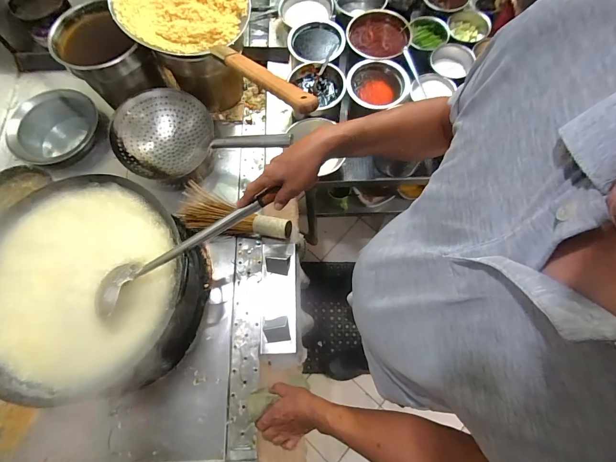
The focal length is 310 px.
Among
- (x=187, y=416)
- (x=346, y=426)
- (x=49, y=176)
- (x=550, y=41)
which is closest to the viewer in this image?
(x=550, y=41)

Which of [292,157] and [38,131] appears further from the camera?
[38,131]

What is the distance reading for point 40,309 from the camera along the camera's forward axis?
0.599 meters

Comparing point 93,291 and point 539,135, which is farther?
point 93,291

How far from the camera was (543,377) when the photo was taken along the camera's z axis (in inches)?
7.87

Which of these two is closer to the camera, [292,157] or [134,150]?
[292,157]

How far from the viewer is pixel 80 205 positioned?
653 mm

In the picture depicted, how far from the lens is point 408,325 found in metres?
0.347

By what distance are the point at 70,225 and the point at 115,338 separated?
257 millimetres

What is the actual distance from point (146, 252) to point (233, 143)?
34.2 cm

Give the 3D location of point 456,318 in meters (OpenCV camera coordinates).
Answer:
(0.129, 0.076, 0.271)

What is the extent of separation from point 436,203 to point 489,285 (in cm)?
10.7

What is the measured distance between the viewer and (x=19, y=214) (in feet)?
2.091

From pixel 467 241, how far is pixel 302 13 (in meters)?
0.994

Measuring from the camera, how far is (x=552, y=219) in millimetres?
194

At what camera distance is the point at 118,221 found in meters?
0.651

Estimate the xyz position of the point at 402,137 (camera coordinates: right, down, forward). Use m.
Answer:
(0.145, -0.144, 0.477)

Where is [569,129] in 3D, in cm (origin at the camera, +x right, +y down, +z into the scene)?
(15.2, -5.9, 18.1)

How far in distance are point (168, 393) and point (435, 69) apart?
3.658ft

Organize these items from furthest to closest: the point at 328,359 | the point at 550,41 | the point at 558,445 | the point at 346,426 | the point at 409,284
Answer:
1. the point at 328,359
2. the point at 346,426
3. the point at 409,284
4. the point at 550,41
5. the point at 558,445

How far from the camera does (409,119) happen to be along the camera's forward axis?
0.470m

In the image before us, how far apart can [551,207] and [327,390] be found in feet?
4.342

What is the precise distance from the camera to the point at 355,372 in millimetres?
1333
